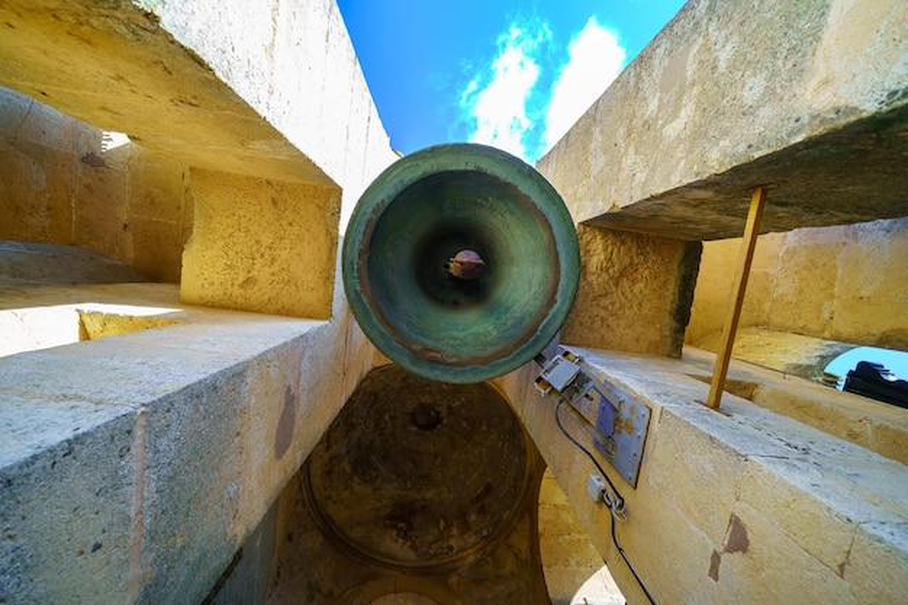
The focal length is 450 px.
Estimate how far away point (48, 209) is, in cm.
294.0
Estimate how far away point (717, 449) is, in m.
1.19
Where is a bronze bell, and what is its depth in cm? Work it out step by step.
Position in the image: (461, 263)
Endpoints: (456, 144), (464, 382)
Apparent size = √((464 − 456)² + (382 − 144)²) = 238 px
Real size ≈ 77.6 cm
Distance from the camera = focal length × real size / apparent size = 450 × 77.6 / 238 = 146.7 cm
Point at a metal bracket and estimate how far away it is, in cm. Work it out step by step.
Position in the image: (607, 409)
Endpoints: (553, 357), (641, 460)
Apparent size = √((641 − 553)² + (460 − 357)²) = 135 px
Real size ≈ 49.6 cm
Distance from the camera = focal length × real size / apparent size = 450 × 49.6 / 135 = 165.3 cm
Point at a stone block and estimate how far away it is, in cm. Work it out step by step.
Position in the image: (261, 245)
Endpoints: (193, 229), (334, 263)
Apparent size = √((334 − 193)² + (263 − 229)²) = 145 px
Real size ≈ 66.6 cm
Distance from the camera = focal length × real size / apparent size = 450 × 66.6 / 145 = 206.7 cm
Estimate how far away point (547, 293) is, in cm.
139.6
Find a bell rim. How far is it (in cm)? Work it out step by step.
Position in the image: (428, 169)
Endpoints: (428, 148), (495, 377)
Apparent size = √((495 − 428)² + (377 − 148)²) = 239 px
Real size ≈ 73.0 cm
Distance from the camera = focal length × real size / apparent size = 450 × 73.0 / 239 = 137.4 cm
